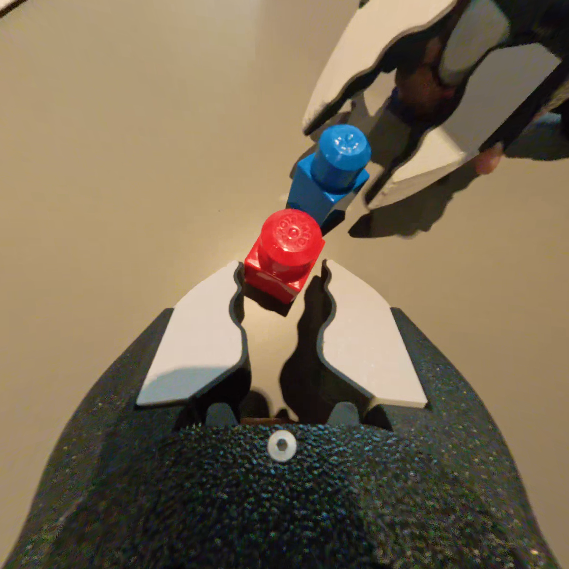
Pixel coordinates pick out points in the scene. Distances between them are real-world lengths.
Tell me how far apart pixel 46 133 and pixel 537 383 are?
1.201ft

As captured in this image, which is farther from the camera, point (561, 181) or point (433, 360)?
point (561, 181)

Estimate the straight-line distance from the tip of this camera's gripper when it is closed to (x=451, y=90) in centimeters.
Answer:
16.8

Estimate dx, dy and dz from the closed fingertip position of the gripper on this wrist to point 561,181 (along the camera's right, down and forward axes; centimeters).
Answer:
(24.4, -8.1, 6.6)

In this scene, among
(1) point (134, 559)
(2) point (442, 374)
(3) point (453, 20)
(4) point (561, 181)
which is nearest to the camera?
(1) point (134, 559)

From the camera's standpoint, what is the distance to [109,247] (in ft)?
0.476

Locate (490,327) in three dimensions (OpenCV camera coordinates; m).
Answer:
(0.143, 0.030, 0.167)

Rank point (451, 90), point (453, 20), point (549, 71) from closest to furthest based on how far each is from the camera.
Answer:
1. point (549, 71)
2. point (453, 20)
3. point (451, 90)

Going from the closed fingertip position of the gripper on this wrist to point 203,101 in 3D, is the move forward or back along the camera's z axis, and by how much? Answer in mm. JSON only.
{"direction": "forward", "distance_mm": 36}

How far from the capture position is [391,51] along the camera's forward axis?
0.394 ft

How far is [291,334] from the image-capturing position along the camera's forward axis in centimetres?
14.7

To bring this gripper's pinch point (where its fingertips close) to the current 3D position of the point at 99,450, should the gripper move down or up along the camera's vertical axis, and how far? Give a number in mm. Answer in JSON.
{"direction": "down", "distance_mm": 46}

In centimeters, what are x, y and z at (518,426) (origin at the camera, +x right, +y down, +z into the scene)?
(14.9, 9.0, 15.2)

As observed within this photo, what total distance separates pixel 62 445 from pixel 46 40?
0.901 feet

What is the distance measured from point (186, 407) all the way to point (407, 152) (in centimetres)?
23.0

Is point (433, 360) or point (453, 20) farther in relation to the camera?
point (453, 20)

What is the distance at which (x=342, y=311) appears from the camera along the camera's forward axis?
9.3 centimetres

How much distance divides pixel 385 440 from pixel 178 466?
43 millimetres

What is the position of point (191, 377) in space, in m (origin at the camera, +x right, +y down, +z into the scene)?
(-0.026, 0.026, 0.068)

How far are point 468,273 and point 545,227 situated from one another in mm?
89

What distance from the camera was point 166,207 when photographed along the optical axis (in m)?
0.156

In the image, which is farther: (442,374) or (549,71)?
(549,71)

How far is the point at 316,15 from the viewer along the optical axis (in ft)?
0.722

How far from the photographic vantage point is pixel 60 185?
150mm

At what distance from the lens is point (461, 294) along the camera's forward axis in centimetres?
17.0

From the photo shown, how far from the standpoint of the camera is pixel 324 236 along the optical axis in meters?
0.167

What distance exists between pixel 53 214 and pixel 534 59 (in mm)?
259
